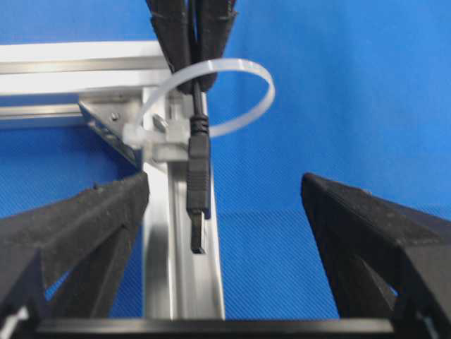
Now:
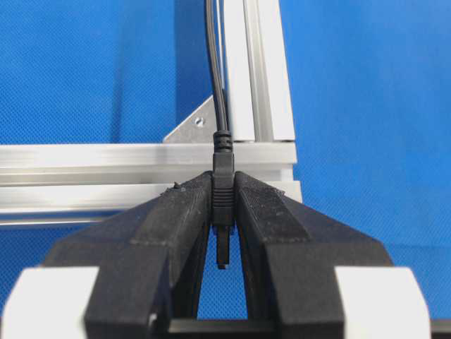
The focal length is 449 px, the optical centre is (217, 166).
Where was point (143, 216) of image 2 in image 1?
on the gripper
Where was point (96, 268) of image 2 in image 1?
out of view
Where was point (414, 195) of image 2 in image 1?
out of view
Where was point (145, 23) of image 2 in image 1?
out of view
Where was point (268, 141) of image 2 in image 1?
out of view
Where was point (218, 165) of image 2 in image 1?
moved
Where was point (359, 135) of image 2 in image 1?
out of view
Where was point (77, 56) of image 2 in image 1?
out of view
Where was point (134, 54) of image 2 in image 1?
out of view
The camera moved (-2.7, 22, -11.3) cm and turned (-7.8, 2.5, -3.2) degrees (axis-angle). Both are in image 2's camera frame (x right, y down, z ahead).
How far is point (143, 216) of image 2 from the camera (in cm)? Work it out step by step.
Match in image 1: it moves with the camera, so can't triangulate
Estimated depth ≈ 9.4 cm
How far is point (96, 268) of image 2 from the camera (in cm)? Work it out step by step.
Match in image 1: out of view, so can't triangulate
Estimated depth ≈ 6.9 cm
